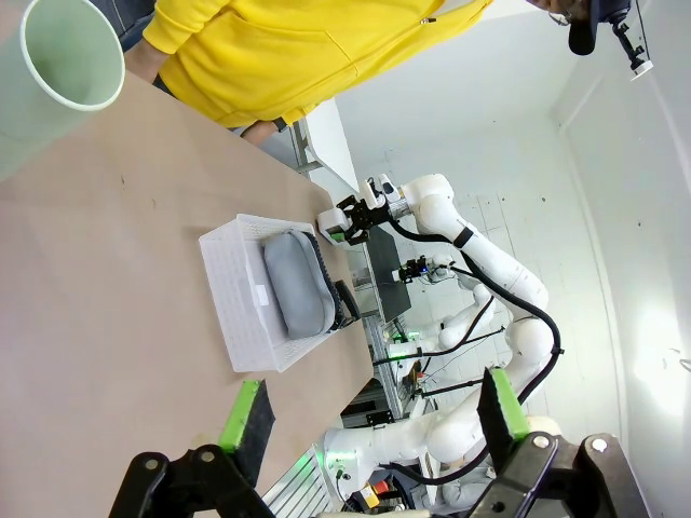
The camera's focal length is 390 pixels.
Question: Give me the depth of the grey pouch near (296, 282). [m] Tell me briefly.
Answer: Around 0.67 meters.

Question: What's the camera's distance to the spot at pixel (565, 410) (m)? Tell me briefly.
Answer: Approximately 3.04 meters.

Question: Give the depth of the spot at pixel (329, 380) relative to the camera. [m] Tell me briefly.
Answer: The depth is 0.83 meters.

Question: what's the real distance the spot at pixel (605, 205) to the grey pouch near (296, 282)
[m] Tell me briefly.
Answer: Approximately 3.12 meters.

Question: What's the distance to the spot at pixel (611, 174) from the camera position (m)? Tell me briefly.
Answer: About 2.55 meters.

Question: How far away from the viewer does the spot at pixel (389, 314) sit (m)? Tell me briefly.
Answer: 2.22 meters.

